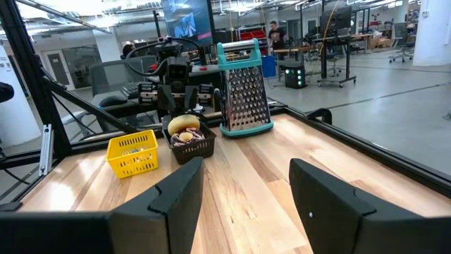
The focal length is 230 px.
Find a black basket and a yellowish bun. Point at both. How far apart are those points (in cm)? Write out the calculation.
Black basket: at (201, 148), depth: about 53.9 cm
Yellowish bun: at (185, 121), depth: about 58.0 cm
Gap in the image plane: about 7.8 cm
Depth gap = 58.0 - 53.9 = 4.1 cm
Total distance = sqrt(gap in the image plane^2 + depth gap^2) = sqrt(7.8^2 + 4.1^2) = 8.8 cm
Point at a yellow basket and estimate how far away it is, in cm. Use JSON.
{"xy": [129, 162], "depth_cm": 50.6}
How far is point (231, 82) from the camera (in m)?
0.616
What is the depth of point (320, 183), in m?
0.077
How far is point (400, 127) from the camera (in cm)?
261.5
